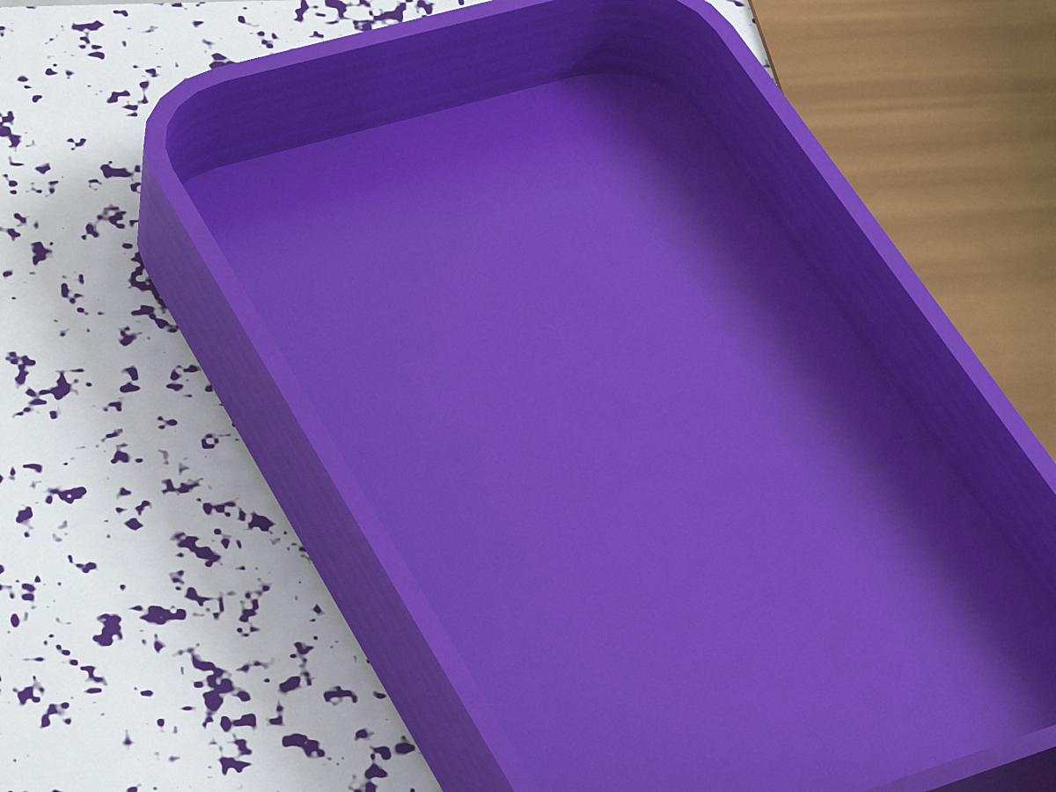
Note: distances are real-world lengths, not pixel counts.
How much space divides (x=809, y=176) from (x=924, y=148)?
51 mm

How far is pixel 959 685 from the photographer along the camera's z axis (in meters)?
0.690

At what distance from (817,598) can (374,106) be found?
0.142 m

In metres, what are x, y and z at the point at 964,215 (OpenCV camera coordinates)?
(0.088, -0.037, 0.776)

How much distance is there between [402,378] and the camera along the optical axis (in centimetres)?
72.3

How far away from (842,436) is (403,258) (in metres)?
0.092

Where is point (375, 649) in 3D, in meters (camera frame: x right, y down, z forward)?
(-0.027, 0.045, 0.676)

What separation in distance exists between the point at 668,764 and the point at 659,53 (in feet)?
0.573

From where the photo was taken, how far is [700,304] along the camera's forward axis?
746 millimetres

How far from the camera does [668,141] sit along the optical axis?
0.776 meters

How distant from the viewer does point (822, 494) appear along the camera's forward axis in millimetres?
717

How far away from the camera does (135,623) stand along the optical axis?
68.3 centimetres

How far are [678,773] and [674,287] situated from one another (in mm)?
118

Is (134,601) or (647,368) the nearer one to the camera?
(134,601)

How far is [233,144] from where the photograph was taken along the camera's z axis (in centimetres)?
75.3

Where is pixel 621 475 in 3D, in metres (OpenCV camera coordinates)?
(0.017, 0.015, 0.714)

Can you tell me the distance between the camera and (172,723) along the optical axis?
669 millimetres

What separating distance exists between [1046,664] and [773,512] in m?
0.058

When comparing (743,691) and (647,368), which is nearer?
(743,691)

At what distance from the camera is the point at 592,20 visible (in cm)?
77.5
